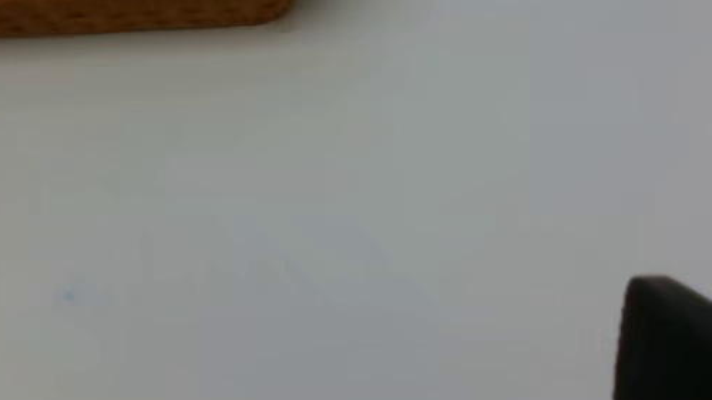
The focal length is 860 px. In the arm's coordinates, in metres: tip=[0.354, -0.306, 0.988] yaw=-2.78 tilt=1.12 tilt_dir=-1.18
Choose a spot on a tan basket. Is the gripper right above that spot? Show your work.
Tan basket: pixel (157, 3)
Spot straight below the gripper: below the picture
Error right in the picture ~ -0.079 m
Error up in the picture ~ 0.345 m
Picture right, in the arm's axes = (cos(yaw), sin(yaw)) = (cos(-2.78), sin(-2.78)) = (-0.935, -0.354)
Picture up, in the arm's axes = (-sin(yaw), cos(yaw)) = (0.354, -0.935)
Move = error right * picture right + error up * picture up = -0.079 * (-0.935, -0.354) + 0.345 * (0.354, -0.935) = (0.196, -0.295) m
Target = tip + move = (0.354, -0.306) + (0.196, -0.295) = (0.550, -0.601) m
Length of the move = sqrt(0.196**2 + (-0.295)**2) = 0.354 m
Lined up (within 0.02 m)? 0.354 >= 0.02, so no
